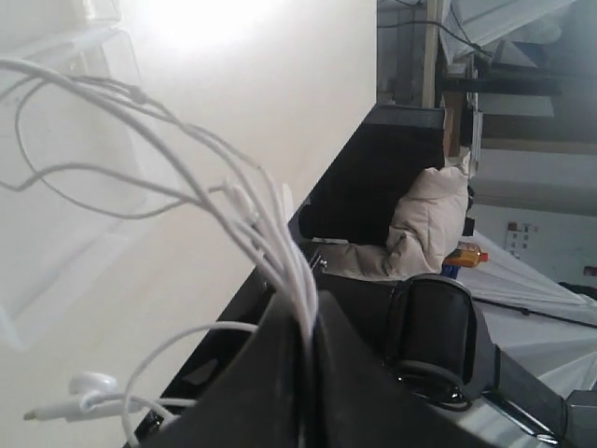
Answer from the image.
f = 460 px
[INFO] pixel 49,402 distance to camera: 213 mm
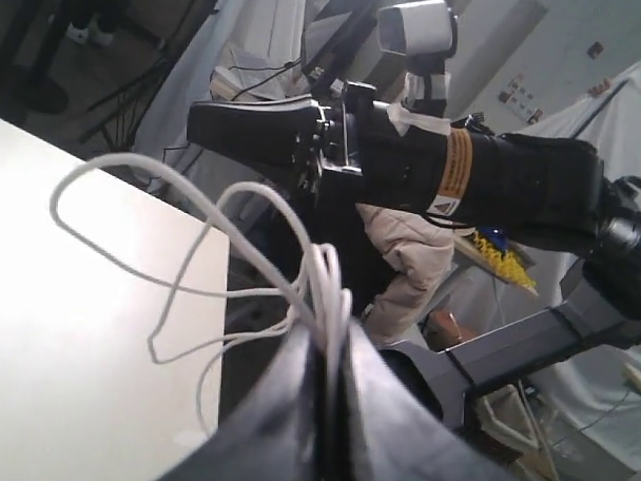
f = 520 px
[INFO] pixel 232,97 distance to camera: 1479 mm
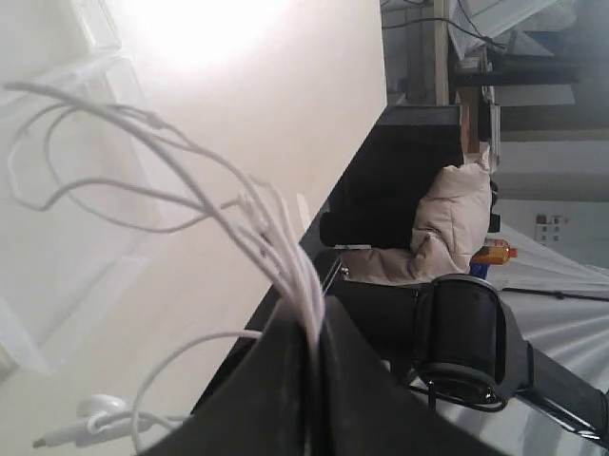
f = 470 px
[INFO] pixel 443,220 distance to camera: 1242 mm
